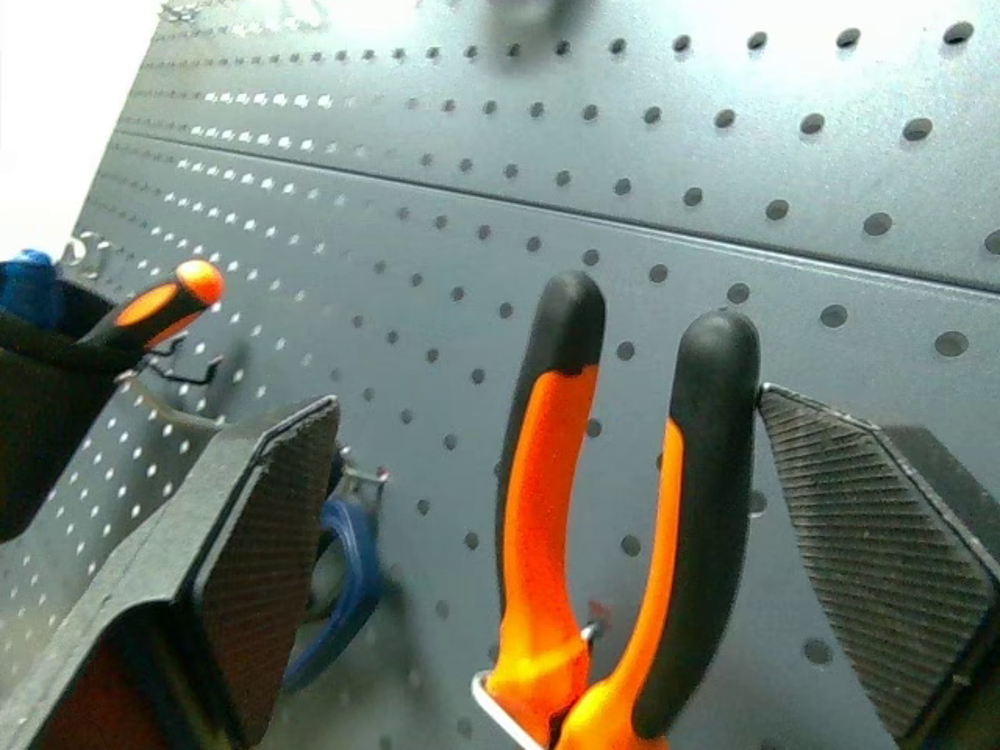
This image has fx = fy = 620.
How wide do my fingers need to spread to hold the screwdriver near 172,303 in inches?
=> 0.9 in
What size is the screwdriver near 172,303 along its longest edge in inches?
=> 2.3 in
